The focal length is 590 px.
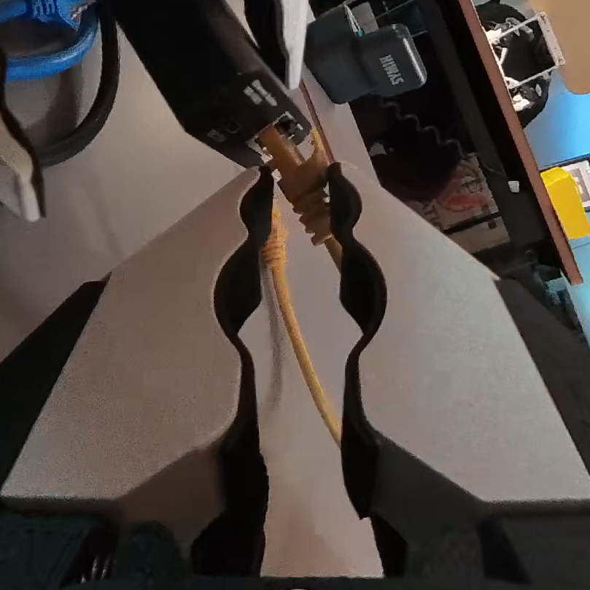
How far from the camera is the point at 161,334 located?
87 mm

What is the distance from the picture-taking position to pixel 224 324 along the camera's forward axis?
0.093 meters

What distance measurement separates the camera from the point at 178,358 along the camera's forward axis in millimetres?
83

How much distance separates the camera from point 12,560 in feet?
0.207

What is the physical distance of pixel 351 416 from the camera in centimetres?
7.6

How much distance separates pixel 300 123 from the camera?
5.12 inches

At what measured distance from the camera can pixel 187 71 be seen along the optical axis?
0.372ft

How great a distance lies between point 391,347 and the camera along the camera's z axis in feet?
0.278
